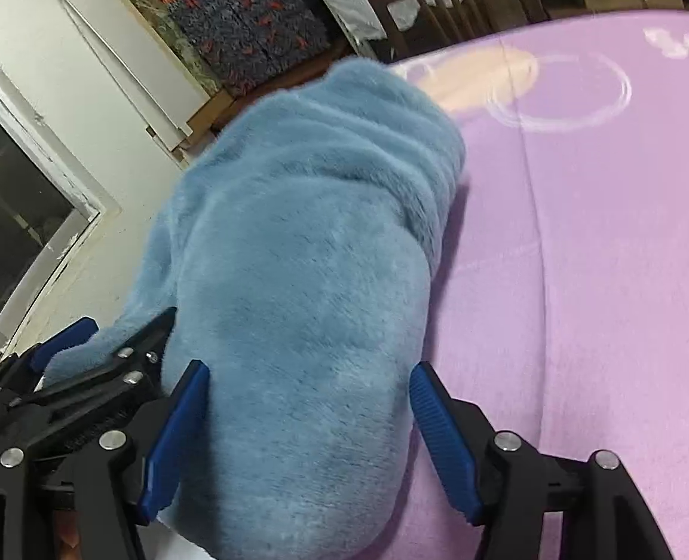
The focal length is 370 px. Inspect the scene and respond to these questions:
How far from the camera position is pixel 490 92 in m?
0.303

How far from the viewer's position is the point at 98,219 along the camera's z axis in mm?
1009

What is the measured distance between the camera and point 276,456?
3.94 inches

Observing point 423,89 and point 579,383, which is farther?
point 423,89

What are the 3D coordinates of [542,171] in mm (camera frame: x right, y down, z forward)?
(136, -72, 217)

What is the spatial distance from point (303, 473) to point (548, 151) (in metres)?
0.254

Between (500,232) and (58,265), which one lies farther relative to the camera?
(58,265)

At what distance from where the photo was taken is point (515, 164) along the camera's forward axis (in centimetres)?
23.4

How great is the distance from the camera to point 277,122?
0.183m

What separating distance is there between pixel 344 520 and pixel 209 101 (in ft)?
4.862

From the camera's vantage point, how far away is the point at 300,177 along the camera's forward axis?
0.493ft

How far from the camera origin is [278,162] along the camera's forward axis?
16.0cm

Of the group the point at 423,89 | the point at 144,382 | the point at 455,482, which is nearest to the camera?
the point at 455,482

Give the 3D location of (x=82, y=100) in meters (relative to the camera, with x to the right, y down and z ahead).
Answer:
(-0.849, -0.602, 0.879)

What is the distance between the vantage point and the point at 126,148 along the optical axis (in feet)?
3.391

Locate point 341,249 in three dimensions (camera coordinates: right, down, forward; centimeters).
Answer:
(-0.1, -1.1, 13.2)

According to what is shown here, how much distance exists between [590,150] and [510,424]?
0.639 ft

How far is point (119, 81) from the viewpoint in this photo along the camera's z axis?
959mm

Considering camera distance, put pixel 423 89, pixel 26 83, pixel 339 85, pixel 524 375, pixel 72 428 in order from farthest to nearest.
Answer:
pixel 26 83 → pixel 423 89 → pixel 339 85 → pixel 524 375 → pixel 72 428

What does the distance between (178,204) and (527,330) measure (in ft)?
0.669

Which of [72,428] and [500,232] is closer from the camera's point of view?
[72,428]

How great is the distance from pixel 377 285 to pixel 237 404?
63mm

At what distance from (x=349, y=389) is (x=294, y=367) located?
19mm
